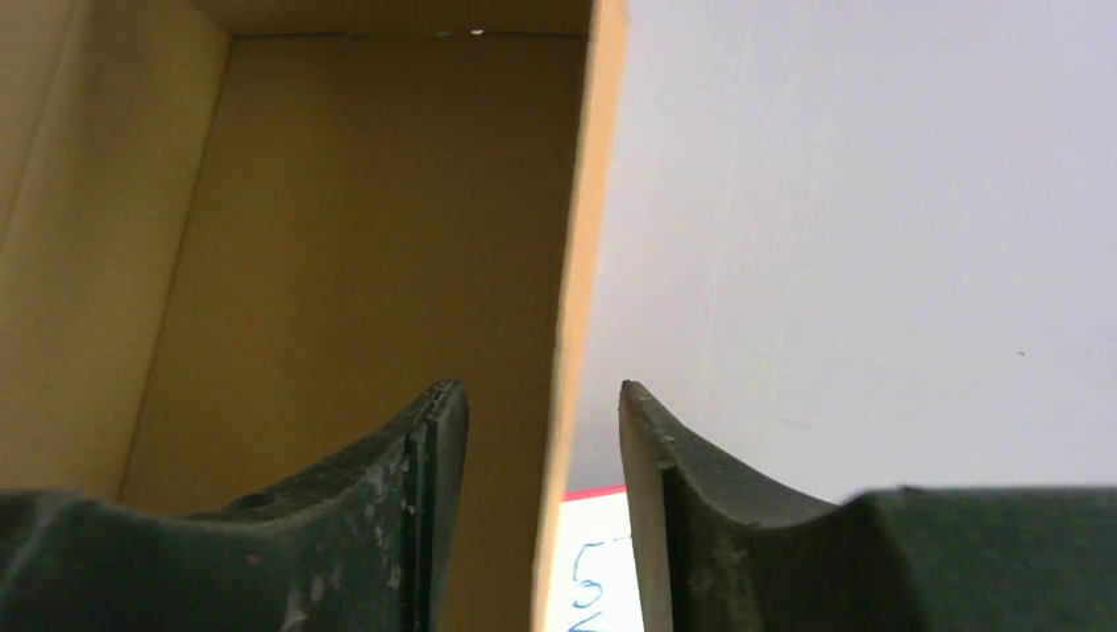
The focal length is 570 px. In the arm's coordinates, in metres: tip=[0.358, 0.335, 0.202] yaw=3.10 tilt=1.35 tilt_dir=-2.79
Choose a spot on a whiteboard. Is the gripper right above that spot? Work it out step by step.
Whiteboard: at (594, 593)
Going straight down, the gripper lands at: (6, 320)
Gap right in the image ~ 0.206 m
Gap up in the image ~ -0.358 m
Image right, in the arm's axes = (cos(yaw), sin(yaw)) = (cos(3.10), sin(3.10)) = (-0.999, 0.042)
Image up, in the arm's axes = (-sin(yaw), cos(yaw)) = (-0.042, -0.999)
Move = gap right * image right + gap up * image up = 0.206 * (-0.999, 0.042) + (-0.358) * (-0.042, -0.999) = (-0.191, 0.366) m
Goal = tip + move = (0.358, 0.335) + (-0.191, 0.366) = (0.167, 0.701) m
Distance to move = sqrt((-0.191)**2 + 0.366**2) = 0.413 m
Lined up (within 0.02 m)? 0.413 >= 0.02, so no
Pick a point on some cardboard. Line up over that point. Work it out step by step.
Cardboard: at (300, 196)
Going straight down, the gripper lands at: (6, 320)
Gap right in the image ~ 0.084 m
Gap up in the image ~ 0.023 m
Image right, in the arm's axes = (cos(yaw), sin(yaw)) = (cos(3.10), sin(3.10)) = (-0.999, 0.042)
Image up, in the arm's axes = (-sin(yaw), cos(yaw)) = (-0.042, -0.999)
Move = gap right * image right + gap up * image up = 0.084 * (-0.999, 0.042) + 0.023 * (-0.042, -0.999) = (-0.085, -0.019) m
Goal = tip + move = (0.358, 0.335) + (-0.085, -0.019) = (0.273, 0.316) m
Distance to move = sqrt((-0.085)**2 + (-0.019)**2) = 0.087 m
Already lined up (within 0.02 m)? 0.087 >= 0.02, so no
